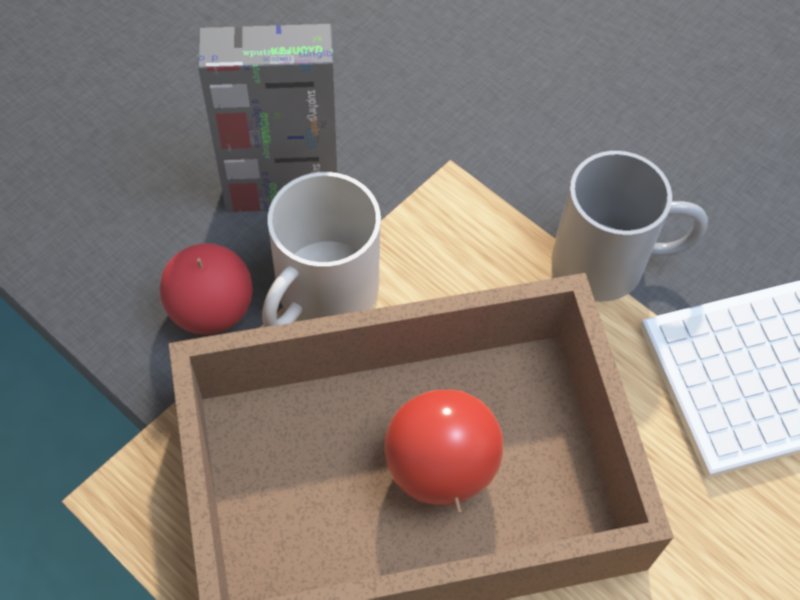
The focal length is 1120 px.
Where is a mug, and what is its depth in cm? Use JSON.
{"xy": [323, 234], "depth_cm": 89.0}
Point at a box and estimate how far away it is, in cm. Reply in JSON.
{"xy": [268, 107], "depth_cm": 80.4}
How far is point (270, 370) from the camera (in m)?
0.81
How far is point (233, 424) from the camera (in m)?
0.82
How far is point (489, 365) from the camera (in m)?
0.85
